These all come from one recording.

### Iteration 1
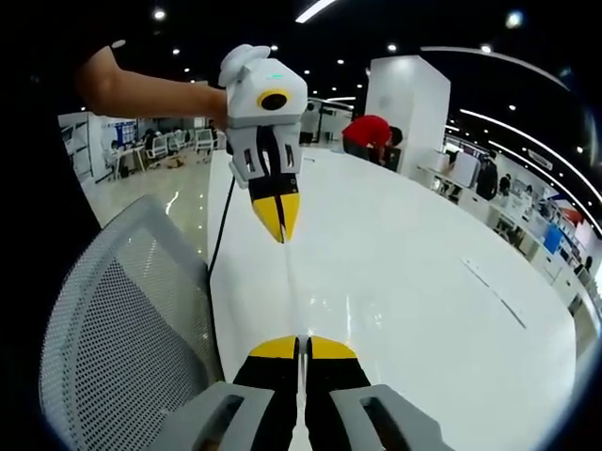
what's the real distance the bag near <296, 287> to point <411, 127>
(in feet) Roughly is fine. 9 ft
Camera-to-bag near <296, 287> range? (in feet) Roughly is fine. Depth: 1 ft.

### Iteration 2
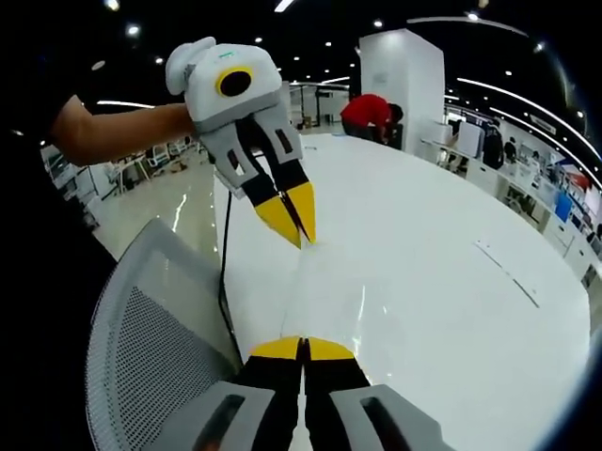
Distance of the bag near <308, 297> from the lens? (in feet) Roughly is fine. Depth: 1 ft.

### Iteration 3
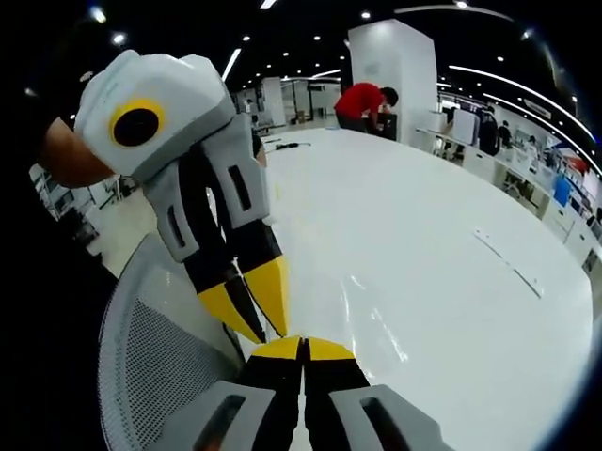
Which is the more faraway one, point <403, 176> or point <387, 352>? It's point <403, 176>.
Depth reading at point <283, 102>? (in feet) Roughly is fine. Looks like 17 ft.
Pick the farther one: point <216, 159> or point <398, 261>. That's point <398, 261>.
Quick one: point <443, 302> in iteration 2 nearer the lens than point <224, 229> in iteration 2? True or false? True
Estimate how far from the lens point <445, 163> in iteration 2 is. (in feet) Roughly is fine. Depth: 9 ft.
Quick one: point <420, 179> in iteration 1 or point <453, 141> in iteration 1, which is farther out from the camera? Point <453, 141> in iteration 1 is the more distant one.
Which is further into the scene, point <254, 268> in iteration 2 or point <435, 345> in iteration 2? Point <254, 268> in iteration 2 is the farther one.
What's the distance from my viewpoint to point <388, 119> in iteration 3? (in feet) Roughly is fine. I'd say 7 ft.
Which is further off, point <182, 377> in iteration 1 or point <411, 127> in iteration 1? It's point <411, 127> in iteration 1.
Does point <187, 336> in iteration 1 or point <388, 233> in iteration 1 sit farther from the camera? My answer is point <388, 233> in iteration 1.
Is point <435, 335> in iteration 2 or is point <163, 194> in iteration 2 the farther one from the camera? Point <163, 194> in iteration 2 is further away.
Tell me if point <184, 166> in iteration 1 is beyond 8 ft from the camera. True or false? True
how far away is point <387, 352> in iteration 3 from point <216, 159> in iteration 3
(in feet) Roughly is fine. About 1 ft apart.
